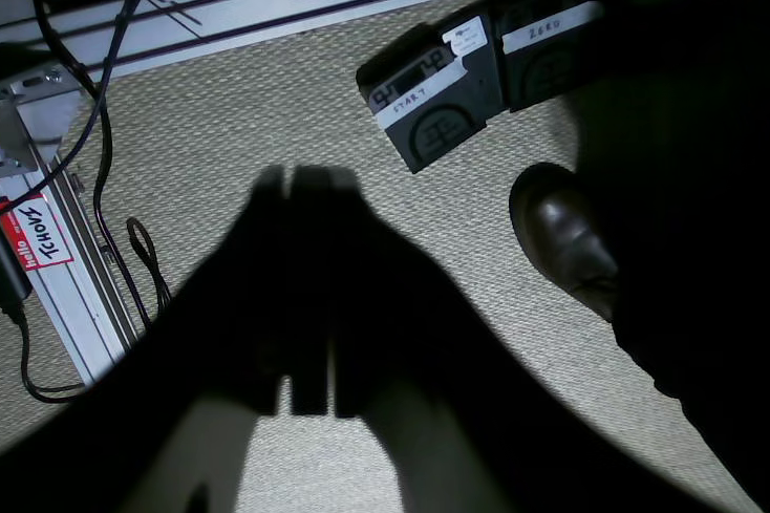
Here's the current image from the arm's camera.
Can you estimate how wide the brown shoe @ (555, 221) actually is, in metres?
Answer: 0.081 m
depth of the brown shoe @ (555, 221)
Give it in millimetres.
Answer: 655 mm
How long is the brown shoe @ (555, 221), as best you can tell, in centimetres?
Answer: 19.7 cm
